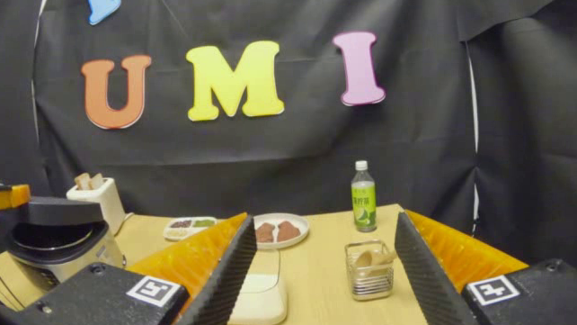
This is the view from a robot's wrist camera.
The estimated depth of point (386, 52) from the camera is 95 cm.
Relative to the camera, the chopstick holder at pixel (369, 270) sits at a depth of 45 cm.
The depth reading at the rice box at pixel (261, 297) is 39 cm.
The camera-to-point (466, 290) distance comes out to 7 cm.
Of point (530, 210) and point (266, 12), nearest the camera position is point (530, 210).
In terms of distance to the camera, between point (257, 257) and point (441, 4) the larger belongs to point (441, 4).
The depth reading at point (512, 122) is 72 cm.
